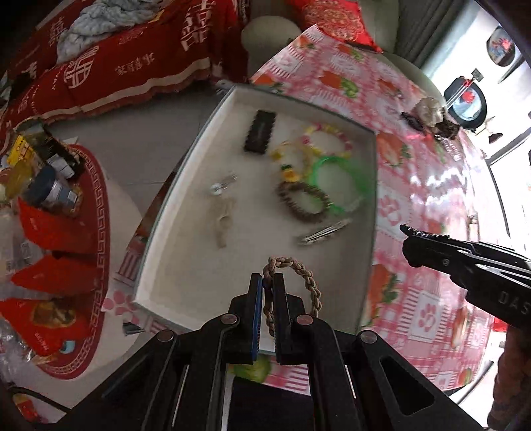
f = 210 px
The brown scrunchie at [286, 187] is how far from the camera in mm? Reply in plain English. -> In this image, the depth of the brown scrunchie at [286, 187] is roughly 215 mm.
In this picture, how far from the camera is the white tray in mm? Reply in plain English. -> The white tray is at a depth of 188 mm.
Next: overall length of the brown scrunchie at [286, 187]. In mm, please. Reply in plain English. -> In the real world, the longest dimension of the brown scrunchie at [286, 187] is about 58 mm.
